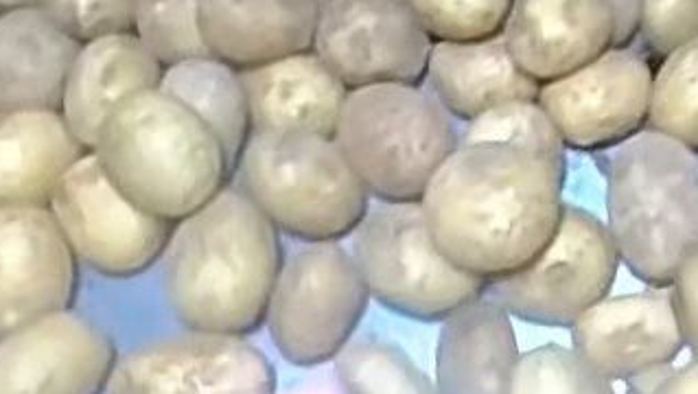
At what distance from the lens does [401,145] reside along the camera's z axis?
52.7 centimetres

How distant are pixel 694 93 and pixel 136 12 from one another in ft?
0.795

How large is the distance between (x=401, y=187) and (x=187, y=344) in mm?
106

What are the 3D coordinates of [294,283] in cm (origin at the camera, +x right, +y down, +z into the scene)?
(-2.1, 3.4, 52.4)

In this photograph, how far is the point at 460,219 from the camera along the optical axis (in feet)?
1.598

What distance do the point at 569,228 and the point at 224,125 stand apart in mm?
150

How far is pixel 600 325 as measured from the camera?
503 mm

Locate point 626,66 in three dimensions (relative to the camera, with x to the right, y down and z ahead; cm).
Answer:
(11.4, -5.4, 53.4)

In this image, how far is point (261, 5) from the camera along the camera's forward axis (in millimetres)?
541

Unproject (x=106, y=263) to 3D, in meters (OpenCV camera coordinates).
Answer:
(-0.100, 0.028, 0.562)

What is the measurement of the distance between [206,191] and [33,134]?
9.3cm

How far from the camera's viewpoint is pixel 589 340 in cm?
50.3

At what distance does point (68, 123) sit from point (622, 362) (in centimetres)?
25.6

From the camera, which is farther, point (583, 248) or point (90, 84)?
point (90, 84)

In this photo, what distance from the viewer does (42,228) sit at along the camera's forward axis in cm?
55.4

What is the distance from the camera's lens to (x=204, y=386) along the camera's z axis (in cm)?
51.7

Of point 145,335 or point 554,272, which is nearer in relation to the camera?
point 554,272

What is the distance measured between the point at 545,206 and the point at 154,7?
0.659 feet

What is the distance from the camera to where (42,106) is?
0.589 meters

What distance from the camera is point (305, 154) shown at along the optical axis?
0.530 m
